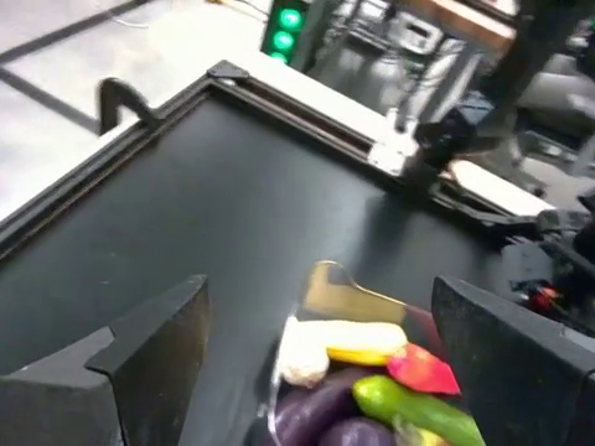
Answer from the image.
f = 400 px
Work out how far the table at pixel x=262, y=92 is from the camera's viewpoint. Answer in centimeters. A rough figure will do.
69
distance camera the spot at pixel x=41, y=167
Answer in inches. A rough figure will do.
59
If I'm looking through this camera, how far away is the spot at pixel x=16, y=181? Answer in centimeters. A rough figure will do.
142
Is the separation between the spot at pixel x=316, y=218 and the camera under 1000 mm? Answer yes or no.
yes
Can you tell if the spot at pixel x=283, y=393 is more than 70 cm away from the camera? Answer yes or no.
no
